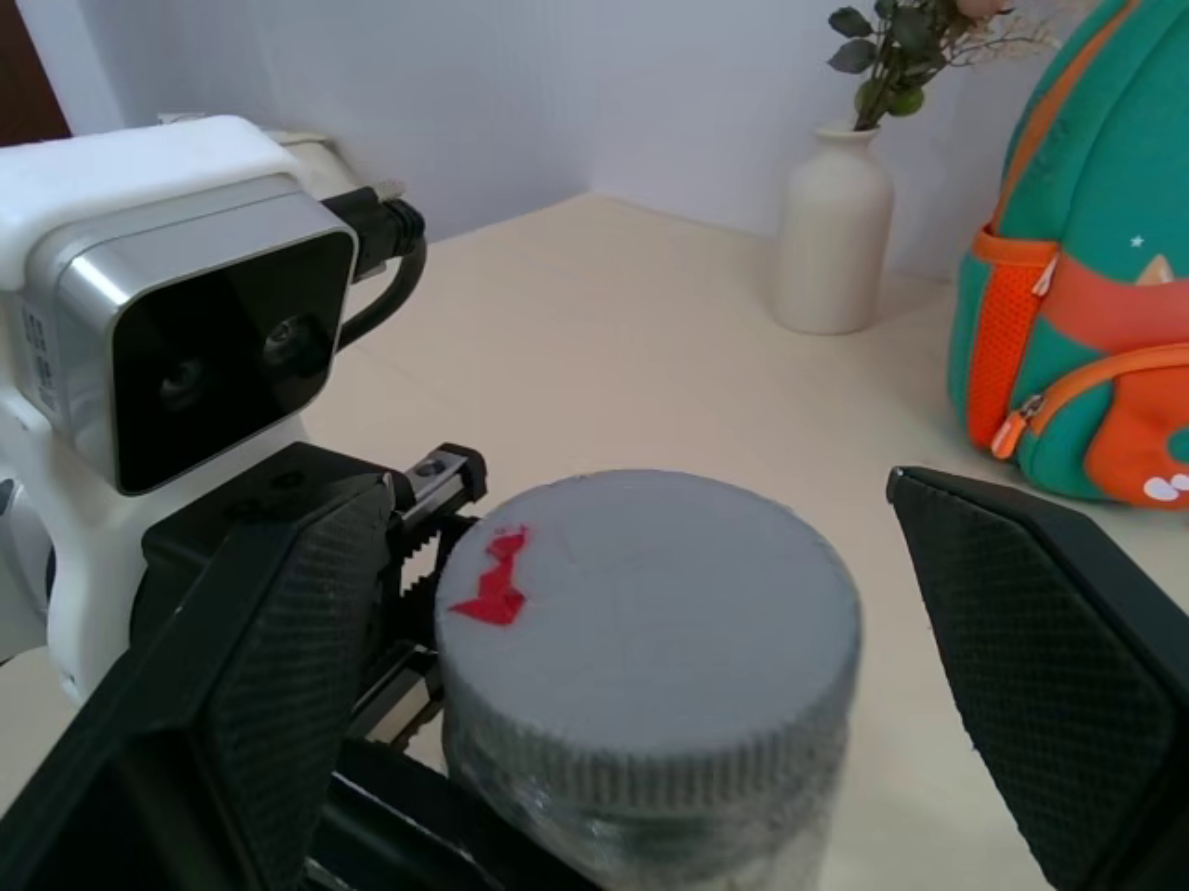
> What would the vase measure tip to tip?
13.8 centimeters
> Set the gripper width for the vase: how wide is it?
7.3 centimeters
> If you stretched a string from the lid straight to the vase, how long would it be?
47.8 centimeters
